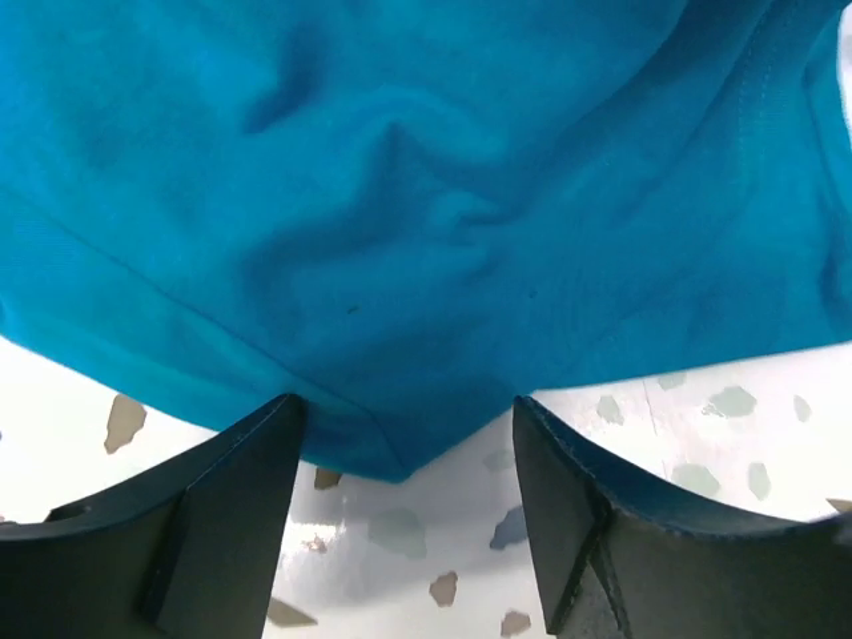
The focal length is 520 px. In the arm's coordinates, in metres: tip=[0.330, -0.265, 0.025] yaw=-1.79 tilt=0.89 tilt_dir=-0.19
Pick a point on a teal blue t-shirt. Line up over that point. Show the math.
Teal blue t-shirt: pixel (406, 213)
Where the gripper would land: (407, 407)
Gap right in the image ~ 0.000 m
Gap up in the image ~ 0.056 m
Image right, in the arm's axes = (cos(yaw), sin(yaw)) = (cos(-1.79), sin(-1.79)) = (-0.217, -0.976)
Image up, in the arm's axes = (-sin(yaw), cos(yaw)) = (0.976, -0.217)
Move = gap right * image right + gap up * image up = 0.000 * (-0.217, -0.976) + 0.056 * (0.976, -0.217) = (0.055, -0.012) m
Target = tip + move = (0.330, -0.265) + (0.055, -0.012) = (0.385, -0.277) m
Distance to move = sqrt(0.055**2 + (-0.012)**2) = 0.056 m
Lined up before the move (within 0.02 m)? 0.056 >= 0.02, so no
